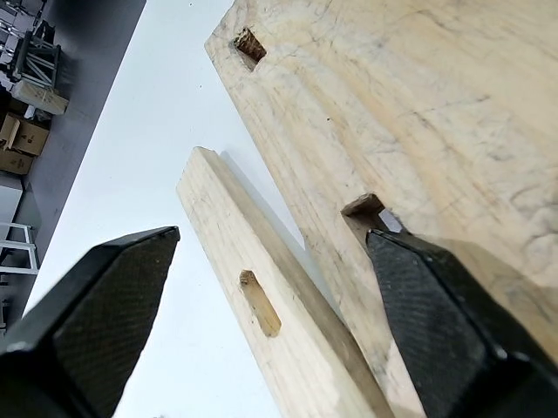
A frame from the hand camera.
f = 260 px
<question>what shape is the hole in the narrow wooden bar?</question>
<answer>It's an elongated slot with rounded ends.</answer>
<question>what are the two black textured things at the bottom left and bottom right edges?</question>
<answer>They look like the gripper's own fingers, with textured black pads.</answer>
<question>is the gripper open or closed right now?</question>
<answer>open, nothing gripped</answer>
<question>Check: the spot at pixel (x=254, y=297) nearer than 7.7 cm to camera?</question>
<answer>no</answer>
<question>Distance of the spot at pixel (x=254, y=297) relative to point (x=452, y=144)?</question>
<answer>roughly 10.0 cm</answer>
